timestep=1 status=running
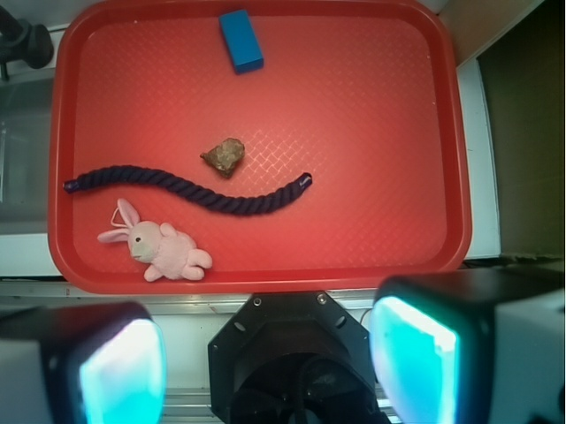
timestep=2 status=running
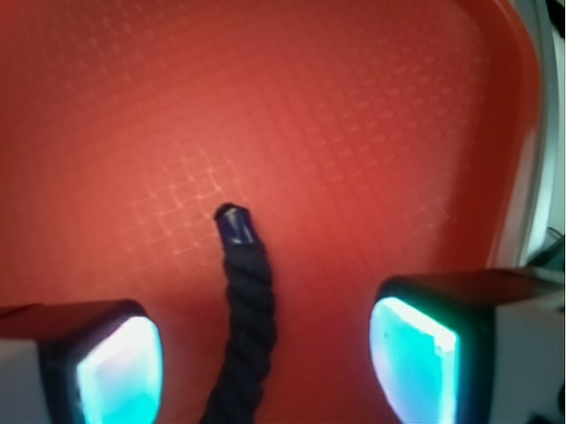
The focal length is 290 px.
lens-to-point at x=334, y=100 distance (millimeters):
126
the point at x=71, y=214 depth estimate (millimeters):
117
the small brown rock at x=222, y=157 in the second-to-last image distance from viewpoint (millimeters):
272
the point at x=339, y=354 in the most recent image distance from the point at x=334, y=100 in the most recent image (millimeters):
106
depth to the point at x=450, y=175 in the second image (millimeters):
123
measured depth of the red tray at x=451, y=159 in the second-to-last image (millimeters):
290
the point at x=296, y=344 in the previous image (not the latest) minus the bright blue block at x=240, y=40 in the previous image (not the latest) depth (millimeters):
-80
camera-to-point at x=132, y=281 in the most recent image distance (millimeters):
114
